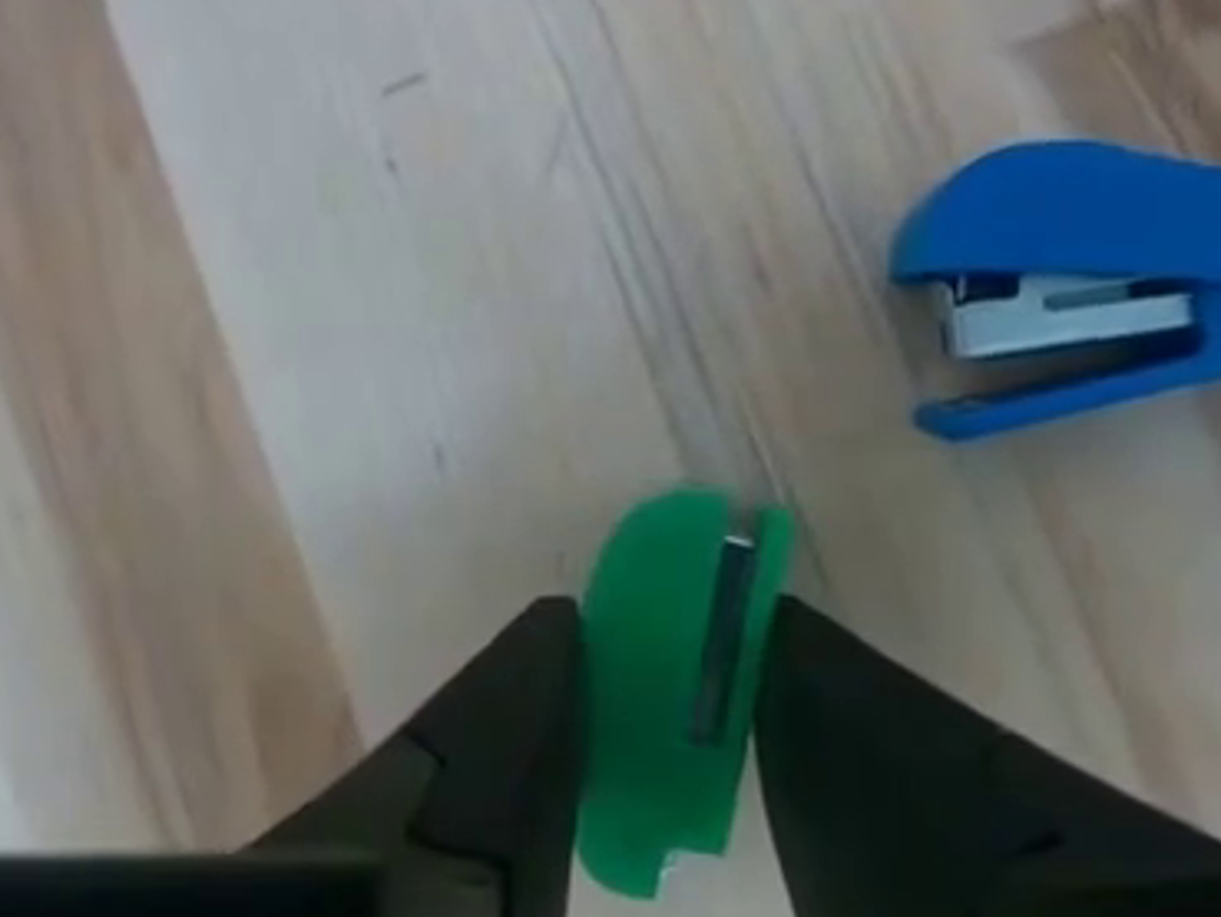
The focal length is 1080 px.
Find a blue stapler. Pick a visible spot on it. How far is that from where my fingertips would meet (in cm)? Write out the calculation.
Where the fingertips would meet: at (675, 641), depth ≈ 11.0 cm
Blue stapler: at (1086, 243), depth ≈ 9.2 cm
Ahead = object depth - fingertip depth = 9.2 - 11.0 = -1.8 cm
Right of the fingertips ≈ 3.4 cm
Down from the fingertips ≈ -3.7 cm
Straight-line distance = √(ahead² + right² + down²) = √((-1.8)² + 3.4² + (-3.7)²) = 5.3 cm
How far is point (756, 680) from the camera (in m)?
0.100
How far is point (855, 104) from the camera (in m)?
0.111
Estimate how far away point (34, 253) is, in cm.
12.2
